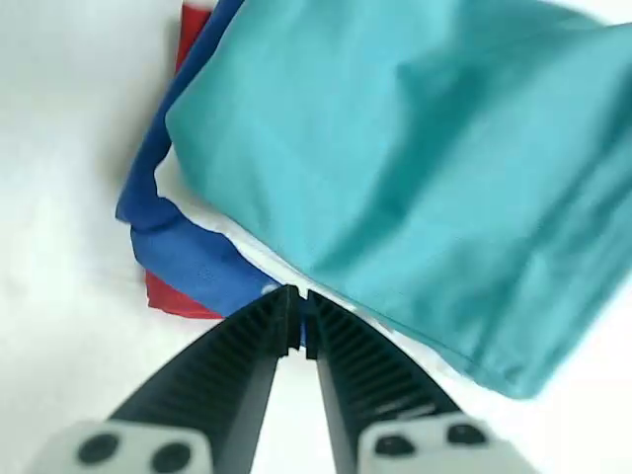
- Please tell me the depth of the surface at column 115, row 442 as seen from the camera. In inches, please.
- Maybe 2.9 in.
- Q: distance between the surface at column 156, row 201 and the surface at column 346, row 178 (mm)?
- Somewhere around 80 mm.
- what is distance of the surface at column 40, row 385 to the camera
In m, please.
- Maybe 0.227 m.
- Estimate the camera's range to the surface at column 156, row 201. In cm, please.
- Depth: 17.6 cm.
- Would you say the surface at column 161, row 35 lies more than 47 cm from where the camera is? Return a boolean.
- false
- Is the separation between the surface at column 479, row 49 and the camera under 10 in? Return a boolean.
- true
